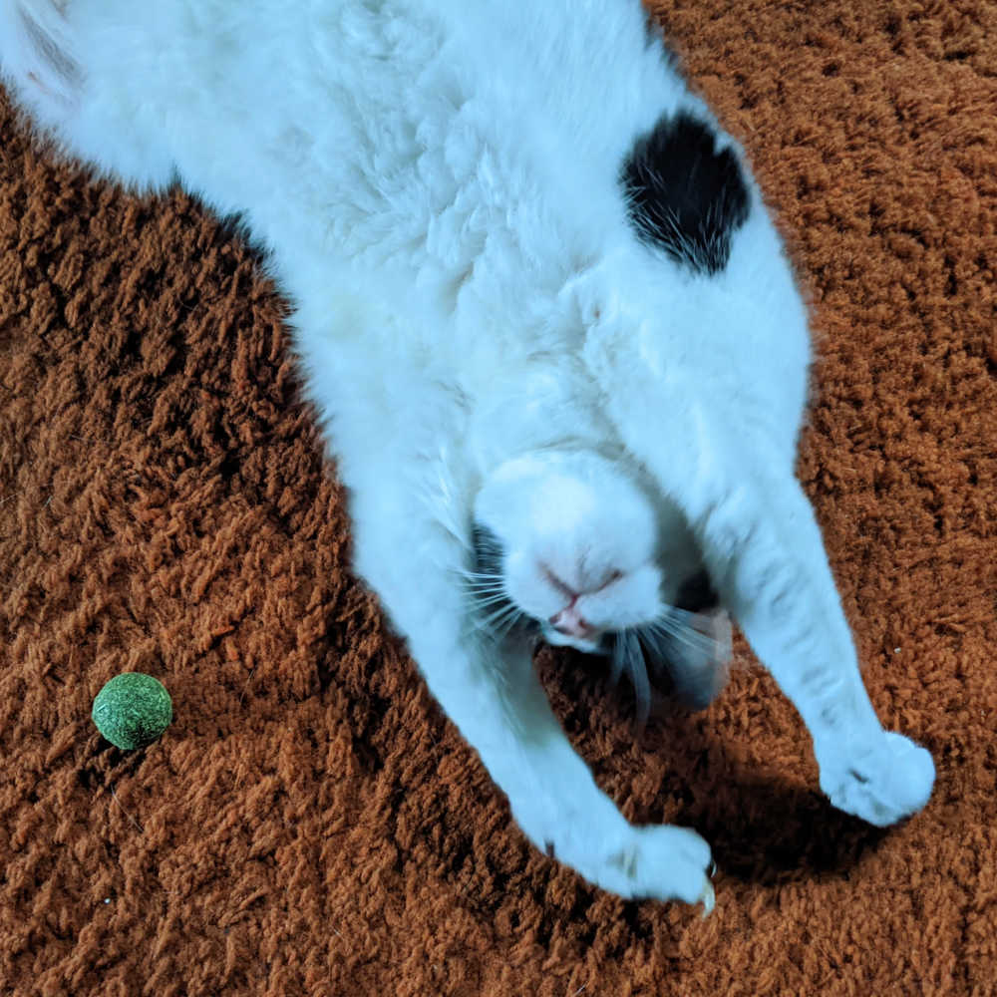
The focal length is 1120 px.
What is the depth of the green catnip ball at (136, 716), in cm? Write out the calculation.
Edges: (91, 711), (172, 711)
Actual span: about 2.8 cm
Span in pixels = 172 - 91 = 81 px
Depth = focal length * actual span / span in pixels = 1120 * 2.8 / 81 = 38.7 cm
